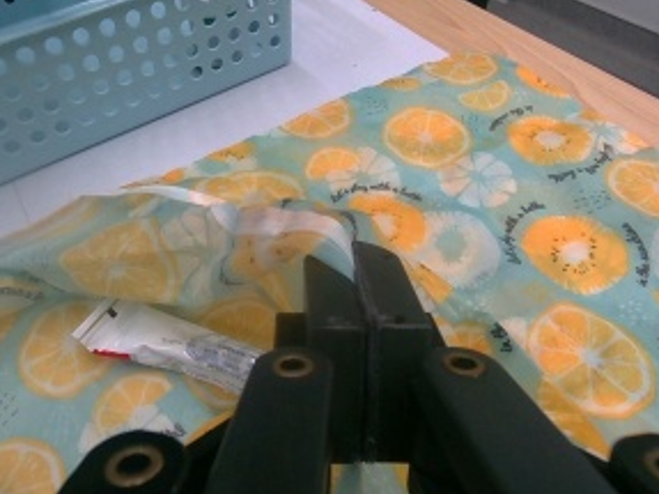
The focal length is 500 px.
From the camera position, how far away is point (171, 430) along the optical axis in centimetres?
19.9

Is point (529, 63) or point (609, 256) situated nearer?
point (609, 256)

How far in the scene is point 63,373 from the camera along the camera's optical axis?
8.37 inches

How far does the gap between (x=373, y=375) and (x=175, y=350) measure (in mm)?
142

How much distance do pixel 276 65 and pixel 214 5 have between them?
69mm

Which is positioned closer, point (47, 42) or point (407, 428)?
point (407, 428)

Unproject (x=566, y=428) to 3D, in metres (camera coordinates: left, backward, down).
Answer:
(-0.091, -0.197, 0.070)

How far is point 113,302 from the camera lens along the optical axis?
21.8cm

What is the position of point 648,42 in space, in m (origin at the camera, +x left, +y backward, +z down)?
(-0.882, -1.435, -0.567)

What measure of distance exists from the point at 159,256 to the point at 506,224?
0.174 metres

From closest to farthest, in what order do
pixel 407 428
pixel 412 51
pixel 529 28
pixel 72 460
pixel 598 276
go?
pixel 407 428 < pixel 72 460 < pixel 598 276 < pixel 412 51 < pixel 529 28

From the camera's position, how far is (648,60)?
4.770ft

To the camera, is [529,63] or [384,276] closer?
[384,276]

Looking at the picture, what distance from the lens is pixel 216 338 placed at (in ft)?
0.657

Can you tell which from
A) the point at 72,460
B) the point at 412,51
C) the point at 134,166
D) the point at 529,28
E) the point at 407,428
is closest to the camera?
the point at 407,428

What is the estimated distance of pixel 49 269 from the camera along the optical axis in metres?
0.196

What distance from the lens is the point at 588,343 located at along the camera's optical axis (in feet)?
0.719

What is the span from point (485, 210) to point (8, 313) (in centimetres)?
24.1

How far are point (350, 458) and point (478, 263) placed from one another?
181 mm

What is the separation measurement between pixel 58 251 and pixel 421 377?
170 mm

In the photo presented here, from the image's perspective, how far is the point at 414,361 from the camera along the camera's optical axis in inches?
3.18

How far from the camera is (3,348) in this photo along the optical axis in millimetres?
221

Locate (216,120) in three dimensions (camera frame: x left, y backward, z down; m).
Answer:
(0.073, -0.321, -0.082)
